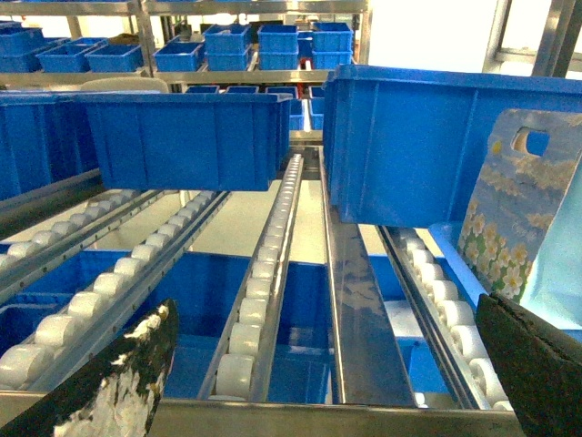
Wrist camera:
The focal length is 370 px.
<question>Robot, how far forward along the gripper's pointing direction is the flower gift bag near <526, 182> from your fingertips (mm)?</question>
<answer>184</answer>
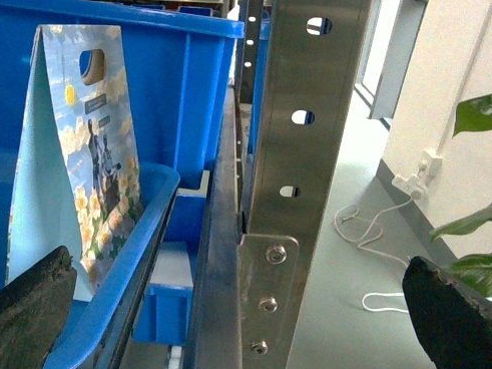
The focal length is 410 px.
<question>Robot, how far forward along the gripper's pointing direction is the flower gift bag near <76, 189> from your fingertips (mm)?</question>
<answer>105</answer>
